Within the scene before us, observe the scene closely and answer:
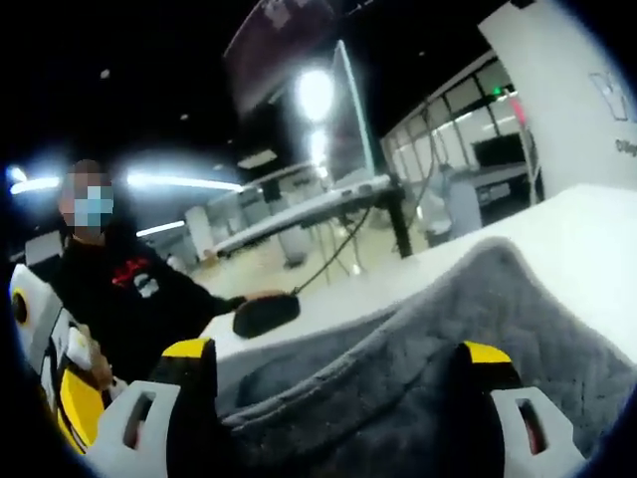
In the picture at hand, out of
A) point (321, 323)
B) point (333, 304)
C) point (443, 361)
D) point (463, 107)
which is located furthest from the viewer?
point (463, 107)

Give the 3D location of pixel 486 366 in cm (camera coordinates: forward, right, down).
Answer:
(6.4, 6.8, 5.3)

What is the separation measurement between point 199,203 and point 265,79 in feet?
15.124

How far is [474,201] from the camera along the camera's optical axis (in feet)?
5.041

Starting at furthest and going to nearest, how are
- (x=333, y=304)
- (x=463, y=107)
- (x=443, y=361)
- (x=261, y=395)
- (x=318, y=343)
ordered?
(x=463, y=107) → (x=333, y=304) → (x=318, y=343) → (x=261, y=395) → (x=443, y=361)

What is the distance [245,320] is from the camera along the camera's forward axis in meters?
0.237

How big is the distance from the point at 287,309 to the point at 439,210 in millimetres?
2132

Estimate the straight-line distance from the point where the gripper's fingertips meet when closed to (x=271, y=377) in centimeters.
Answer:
9.1

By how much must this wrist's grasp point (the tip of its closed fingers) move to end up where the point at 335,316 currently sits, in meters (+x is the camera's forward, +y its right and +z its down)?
(0.102, -0.007, 0.022)

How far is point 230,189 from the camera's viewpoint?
4.107 meters

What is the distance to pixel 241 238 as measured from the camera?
0.893ft

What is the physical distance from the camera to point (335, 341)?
0.602 feet

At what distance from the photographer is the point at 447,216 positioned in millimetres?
1900

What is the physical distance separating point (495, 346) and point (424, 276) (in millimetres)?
151

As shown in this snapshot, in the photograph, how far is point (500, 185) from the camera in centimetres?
149.6

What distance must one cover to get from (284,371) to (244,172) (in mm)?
4612

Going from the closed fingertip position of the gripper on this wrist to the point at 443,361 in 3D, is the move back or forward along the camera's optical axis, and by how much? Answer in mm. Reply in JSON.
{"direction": "back", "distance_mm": 24}

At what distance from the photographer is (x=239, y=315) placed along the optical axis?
242 mm

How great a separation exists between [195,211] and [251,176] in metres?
1.529

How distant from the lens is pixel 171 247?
3.722 metres

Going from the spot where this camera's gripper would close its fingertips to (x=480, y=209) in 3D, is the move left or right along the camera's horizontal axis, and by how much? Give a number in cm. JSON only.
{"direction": "right", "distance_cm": 131.5}

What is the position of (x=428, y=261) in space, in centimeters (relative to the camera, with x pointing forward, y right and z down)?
(28.7, 14.1, 2.0)

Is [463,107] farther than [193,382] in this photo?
Yes

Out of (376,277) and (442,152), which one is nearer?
(376,277)

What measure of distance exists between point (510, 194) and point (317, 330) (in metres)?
2.317

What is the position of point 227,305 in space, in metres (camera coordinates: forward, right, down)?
(0.650, -0.364, 0.200)
